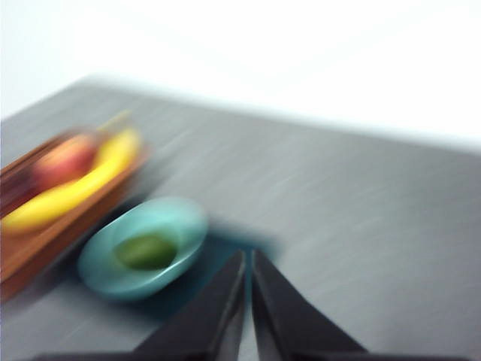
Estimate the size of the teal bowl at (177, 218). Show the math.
Real size ~ 18.7 cm
Edges: (89, 287), (202, 211)
Apparent size = sqrt((202 - 89)**2 + (287 - 211)**2) = 136 px
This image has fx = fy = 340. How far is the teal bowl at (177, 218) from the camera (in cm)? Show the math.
Depth = focal length * real size / apparent size = 340 * 18.7 / 136 = 46.8 cm
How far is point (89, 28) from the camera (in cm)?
86.4
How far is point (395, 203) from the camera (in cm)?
53.8
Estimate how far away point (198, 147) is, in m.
0.682
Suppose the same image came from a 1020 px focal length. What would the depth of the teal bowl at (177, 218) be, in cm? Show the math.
Depth = focal length * real size / apparent size = 1020 * 18.7 / 136 = 140.2 cm
